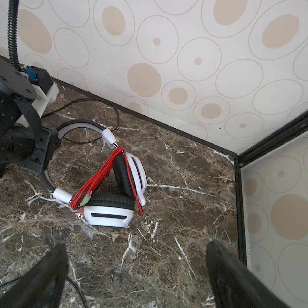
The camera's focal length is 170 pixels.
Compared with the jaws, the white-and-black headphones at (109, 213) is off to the left.
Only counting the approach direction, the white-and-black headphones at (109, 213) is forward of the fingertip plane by 6.2 in.
